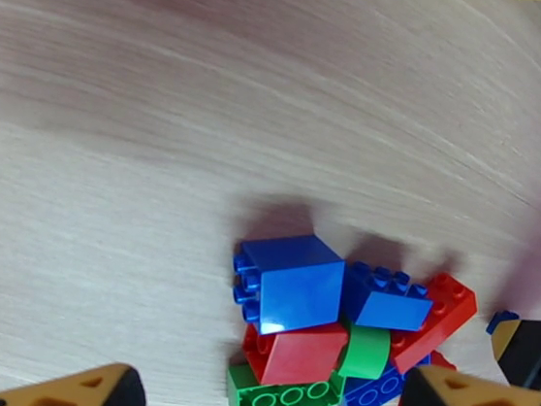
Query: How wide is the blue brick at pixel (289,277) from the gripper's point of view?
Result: To grasp the blue brick at pixel (289,277), the gripper must open about 0.050 m.
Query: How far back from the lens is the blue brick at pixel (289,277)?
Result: By my estimate, the blue brick at pixel (289,277) is 0.165 m from the camera.
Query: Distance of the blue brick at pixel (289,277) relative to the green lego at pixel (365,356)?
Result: Between the green lego at pixel (365,356) and the blue brick at pixel (289,277), the distance is 0.076 m.
